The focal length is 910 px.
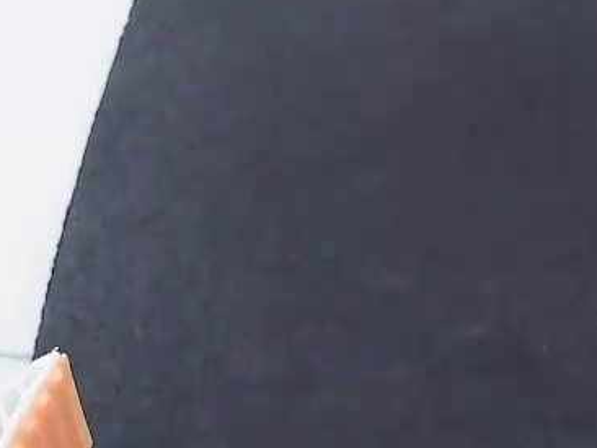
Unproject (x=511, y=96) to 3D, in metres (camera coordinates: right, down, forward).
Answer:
(0.124, -0.075, 0.516)

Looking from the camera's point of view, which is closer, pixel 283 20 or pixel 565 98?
pixel 565 98

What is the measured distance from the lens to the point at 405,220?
471 mm

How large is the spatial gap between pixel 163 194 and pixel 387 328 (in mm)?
147

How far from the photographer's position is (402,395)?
416 millimetres

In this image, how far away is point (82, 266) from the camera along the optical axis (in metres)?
0.468

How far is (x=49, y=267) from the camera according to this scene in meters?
0.485

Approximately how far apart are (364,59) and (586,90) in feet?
0.446

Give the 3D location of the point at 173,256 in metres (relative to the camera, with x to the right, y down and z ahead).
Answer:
(-0.066, 0.017, 0.468)

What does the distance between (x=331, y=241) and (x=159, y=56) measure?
0.182 meters

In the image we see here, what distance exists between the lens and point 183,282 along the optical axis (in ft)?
1.504

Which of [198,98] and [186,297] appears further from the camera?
[198,98]

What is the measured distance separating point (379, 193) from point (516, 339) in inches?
4.36

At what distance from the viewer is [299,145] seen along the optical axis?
50.4cm

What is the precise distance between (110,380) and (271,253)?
10.8 centimetres

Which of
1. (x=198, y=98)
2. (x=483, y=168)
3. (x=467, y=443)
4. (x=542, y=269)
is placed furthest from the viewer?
(x=198, y=98)

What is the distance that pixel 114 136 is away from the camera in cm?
51.9

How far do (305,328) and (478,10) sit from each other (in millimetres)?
251

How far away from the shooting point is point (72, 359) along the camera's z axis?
17.24 inches

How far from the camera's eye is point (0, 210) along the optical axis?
1.681 ft

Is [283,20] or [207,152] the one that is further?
[283,20]

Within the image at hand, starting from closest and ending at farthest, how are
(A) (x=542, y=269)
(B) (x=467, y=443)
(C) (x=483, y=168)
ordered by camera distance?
(B) (x=467, y=443)
(A) (x=542, y=269)
(C) (x=483, y=168)

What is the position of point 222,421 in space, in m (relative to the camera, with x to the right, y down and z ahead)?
(-0.037, 0.092, 0.414)
